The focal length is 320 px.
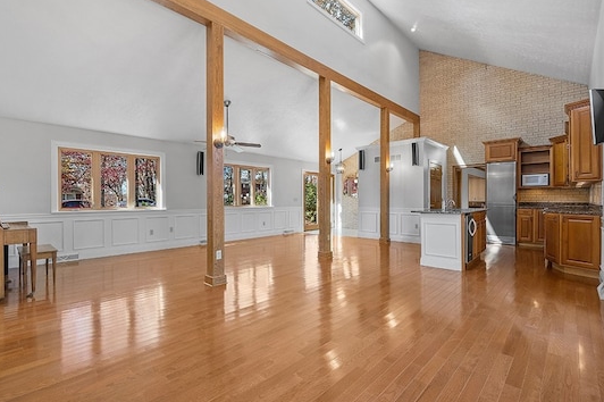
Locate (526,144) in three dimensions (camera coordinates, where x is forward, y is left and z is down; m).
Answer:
(8.12, -5.62, -1.41)

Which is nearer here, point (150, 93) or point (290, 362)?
point (290, 362)

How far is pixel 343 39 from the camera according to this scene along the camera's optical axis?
7.11 meters

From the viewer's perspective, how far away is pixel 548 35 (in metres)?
5.53

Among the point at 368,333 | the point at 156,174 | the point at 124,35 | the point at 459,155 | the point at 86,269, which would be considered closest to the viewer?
the point at 368,333

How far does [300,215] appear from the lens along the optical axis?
36.5 ft

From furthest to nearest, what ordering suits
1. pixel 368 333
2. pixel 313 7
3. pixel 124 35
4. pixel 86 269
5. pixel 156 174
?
pixel 156 174 → pixel 313 7 → pixel 86 269 → pixel 124 35 → pixel 368 333

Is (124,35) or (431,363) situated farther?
(124,35)

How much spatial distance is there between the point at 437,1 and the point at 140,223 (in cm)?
763

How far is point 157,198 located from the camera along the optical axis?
743cm

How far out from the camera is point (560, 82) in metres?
7.72

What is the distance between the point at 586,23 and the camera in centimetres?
472

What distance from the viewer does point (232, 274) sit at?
16.4 ft

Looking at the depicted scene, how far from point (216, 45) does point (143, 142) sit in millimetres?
3675

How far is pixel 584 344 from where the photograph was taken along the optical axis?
257 cm

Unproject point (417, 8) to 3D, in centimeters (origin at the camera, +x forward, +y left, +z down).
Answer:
(712, -255, -428)

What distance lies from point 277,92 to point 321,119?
4.28 ft

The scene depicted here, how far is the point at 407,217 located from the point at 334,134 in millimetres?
3314

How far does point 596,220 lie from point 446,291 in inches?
90.3

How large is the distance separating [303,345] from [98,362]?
4.91 ft

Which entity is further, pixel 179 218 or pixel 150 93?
pixel 179 218

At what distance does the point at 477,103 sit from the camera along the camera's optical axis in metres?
9.01

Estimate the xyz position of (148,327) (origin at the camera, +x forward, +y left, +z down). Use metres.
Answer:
(2.91, 1.41, 1.16)
